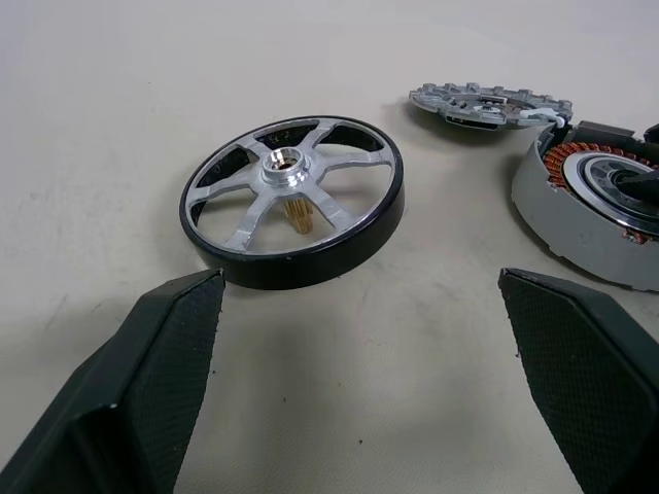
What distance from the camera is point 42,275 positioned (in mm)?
150

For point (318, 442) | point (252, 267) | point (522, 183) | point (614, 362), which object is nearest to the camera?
point (614, 362)

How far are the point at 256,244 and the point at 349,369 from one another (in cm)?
6.3

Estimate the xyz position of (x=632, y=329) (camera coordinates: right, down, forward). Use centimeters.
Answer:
(5.0, 1.3, 6.5)

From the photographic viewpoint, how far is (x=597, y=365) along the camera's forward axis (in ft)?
0.215

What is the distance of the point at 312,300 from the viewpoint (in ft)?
0.462

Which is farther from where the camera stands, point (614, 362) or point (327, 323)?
point (327, 323)

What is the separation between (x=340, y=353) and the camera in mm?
128

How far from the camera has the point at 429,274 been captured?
5.95 inches

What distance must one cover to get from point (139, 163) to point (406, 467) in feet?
0.558

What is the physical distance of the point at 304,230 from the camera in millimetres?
163

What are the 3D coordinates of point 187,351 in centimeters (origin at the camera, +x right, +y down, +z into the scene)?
(-2.6, 1.9, 7.6)

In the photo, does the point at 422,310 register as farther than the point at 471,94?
No

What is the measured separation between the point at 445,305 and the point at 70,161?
0.591 feet

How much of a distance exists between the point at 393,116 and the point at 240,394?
16.8cm

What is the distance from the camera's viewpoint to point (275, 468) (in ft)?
0.348

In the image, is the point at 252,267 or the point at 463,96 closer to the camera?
the point at 252,267

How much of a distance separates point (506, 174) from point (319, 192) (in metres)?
0.105

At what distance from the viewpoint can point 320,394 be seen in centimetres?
12.0

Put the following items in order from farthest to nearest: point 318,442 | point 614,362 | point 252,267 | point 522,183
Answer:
1. point 522,183
2. point 252,267
3. point 318,442
4. point 614,362

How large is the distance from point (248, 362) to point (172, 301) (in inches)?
2.27

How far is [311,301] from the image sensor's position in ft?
0.461

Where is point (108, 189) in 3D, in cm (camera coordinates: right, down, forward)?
(-9.7, -2.6, 17.9)
